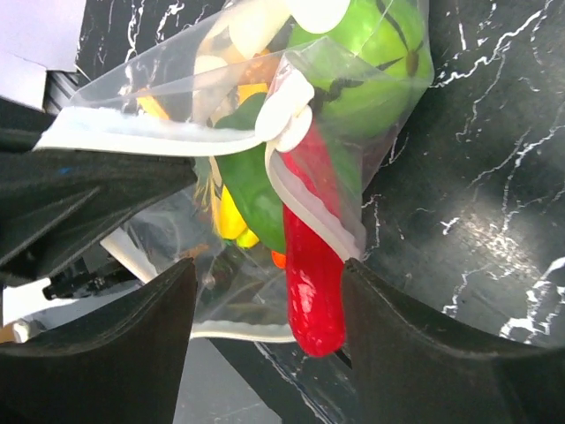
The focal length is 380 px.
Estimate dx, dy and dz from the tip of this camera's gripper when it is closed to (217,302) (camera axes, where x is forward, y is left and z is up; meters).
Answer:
(0.102, 0.037, -0.039)

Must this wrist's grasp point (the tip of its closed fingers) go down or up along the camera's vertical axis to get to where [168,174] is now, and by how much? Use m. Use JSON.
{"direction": "up", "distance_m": 0.035}

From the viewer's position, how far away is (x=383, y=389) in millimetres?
90

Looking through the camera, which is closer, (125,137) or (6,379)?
(6,379)

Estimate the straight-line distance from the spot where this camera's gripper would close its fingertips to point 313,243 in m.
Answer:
0.038

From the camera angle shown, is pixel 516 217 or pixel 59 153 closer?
pixel 59 153

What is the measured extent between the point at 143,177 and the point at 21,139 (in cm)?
4.0

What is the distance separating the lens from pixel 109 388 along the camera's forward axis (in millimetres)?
68

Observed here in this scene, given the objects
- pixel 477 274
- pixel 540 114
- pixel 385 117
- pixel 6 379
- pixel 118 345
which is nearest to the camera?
pixel 6 379

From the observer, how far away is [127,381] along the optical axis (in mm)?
76

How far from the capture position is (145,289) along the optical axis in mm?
107

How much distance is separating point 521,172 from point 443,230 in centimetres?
6.3

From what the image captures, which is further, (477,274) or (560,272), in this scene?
(477,274)

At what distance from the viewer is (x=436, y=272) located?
29.0 cm

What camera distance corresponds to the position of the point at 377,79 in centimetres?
18.6

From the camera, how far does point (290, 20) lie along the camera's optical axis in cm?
16.7

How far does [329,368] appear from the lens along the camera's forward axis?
0.363 metres

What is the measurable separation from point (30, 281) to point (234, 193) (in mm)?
102

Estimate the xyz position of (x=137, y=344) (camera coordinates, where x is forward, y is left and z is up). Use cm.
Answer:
(8.1, 3.1, -2.8)

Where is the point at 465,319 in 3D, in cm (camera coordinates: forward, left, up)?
(28.3, -13.5, -7.9)

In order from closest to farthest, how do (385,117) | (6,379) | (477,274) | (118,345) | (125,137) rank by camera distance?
(6,379) → (118,345) → (125,137) → (385,117) → (477,274)

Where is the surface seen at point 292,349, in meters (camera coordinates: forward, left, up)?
(0.385, -0.010, -0.138)

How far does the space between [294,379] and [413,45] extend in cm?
32.4

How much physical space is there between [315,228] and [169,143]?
0.072m

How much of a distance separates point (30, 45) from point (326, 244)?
53.6 cm

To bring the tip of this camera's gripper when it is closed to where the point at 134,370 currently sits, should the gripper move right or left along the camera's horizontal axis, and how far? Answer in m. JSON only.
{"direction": "left", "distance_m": 0.026}

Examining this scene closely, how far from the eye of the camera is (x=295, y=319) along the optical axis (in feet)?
0.627
